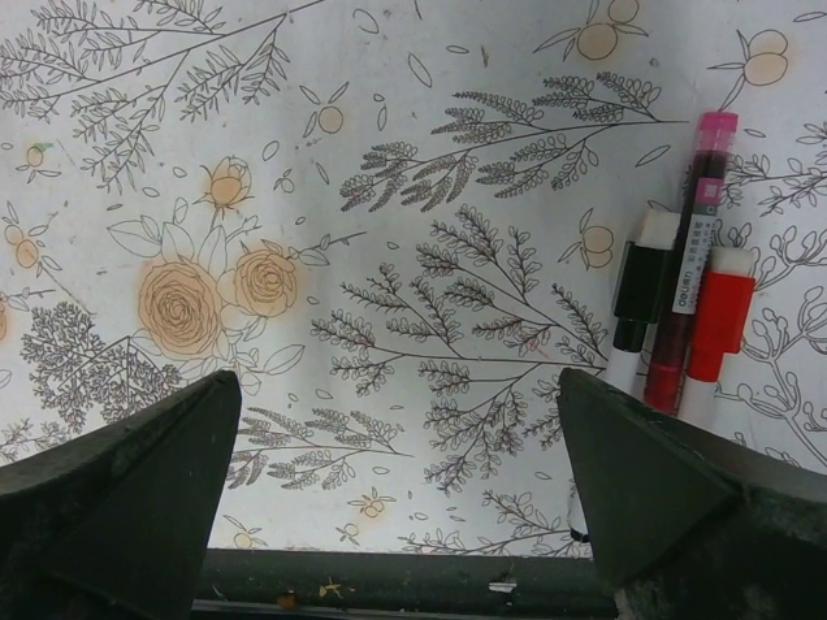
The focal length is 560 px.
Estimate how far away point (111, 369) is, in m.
0.24
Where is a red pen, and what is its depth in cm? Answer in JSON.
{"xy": [718, 122], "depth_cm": 15.9}
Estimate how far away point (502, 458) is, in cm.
20.5
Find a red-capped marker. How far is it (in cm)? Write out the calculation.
Location: (726, 282)
Edges: (695, 332), (740, 343)
Span in pixels = sqrt((740 - 695)**2 + (343 - 332)**2) = 46 px
Physical span ~ 1.3 cm
Distance from the camera = focal length * physical span / span in pixels = 560 * 1.3 / 46 = 15.8 cm
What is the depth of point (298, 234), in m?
0.21
